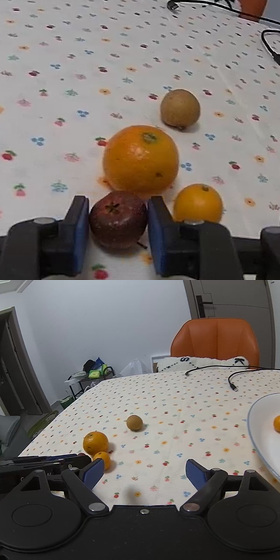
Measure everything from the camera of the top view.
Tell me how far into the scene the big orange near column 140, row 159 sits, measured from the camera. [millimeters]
177

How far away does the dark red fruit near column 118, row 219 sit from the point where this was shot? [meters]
0.143

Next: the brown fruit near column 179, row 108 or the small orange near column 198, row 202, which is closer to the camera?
small orange

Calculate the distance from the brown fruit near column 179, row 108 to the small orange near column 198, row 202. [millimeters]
85

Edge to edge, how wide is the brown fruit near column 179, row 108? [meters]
0.028

